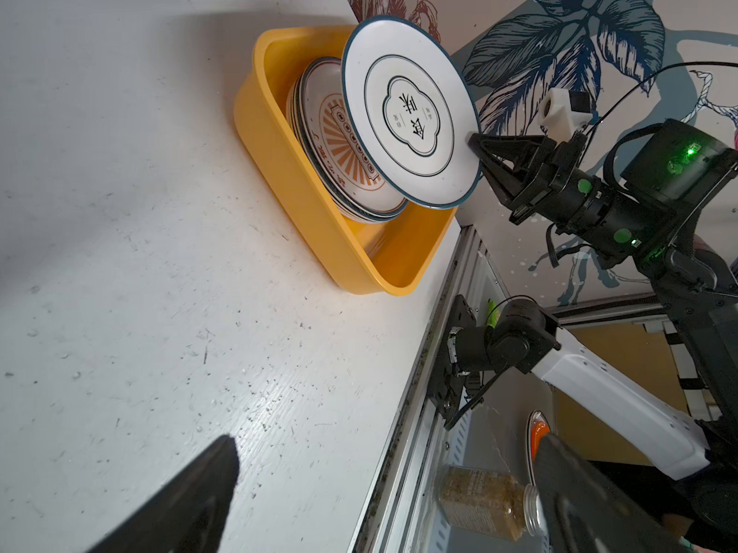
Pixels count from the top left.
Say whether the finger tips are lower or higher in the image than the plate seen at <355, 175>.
lower
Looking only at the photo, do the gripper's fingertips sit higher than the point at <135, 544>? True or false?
true
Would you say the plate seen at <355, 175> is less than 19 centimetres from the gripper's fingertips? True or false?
false
